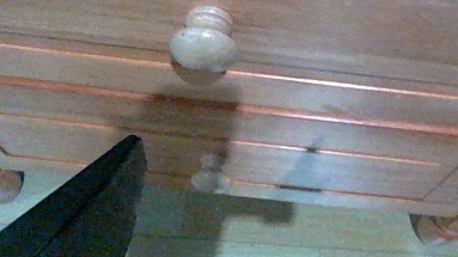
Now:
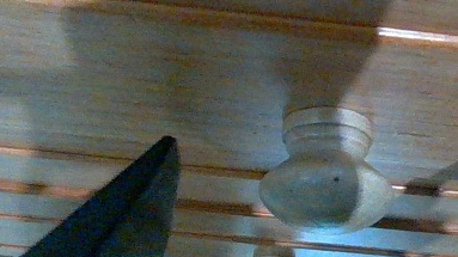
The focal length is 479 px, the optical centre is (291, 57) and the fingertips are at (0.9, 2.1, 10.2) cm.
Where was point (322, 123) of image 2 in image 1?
[201, 12]
